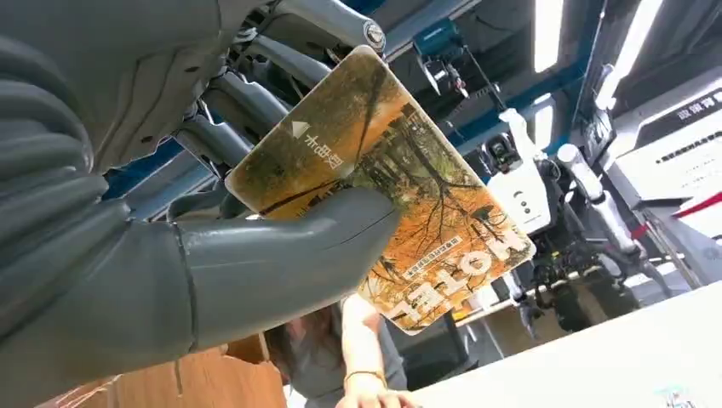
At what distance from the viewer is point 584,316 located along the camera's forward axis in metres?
1.429

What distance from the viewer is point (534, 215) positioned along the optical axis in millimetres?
1476

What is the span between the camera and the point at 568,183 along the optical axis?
59.67 inches

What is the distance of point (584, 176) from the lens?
1.383 meters

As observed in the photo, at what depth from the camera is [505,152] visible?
162.2cm

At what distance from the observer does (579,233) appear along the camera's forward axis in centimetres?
145.5

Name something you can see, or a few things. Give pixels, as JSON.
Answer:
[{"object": "autumn-print hotel card", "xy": [400, 195]}]

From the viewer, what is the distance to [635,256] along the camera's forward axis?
4.373 ft

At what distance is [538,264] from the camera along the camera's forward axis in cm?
154.5
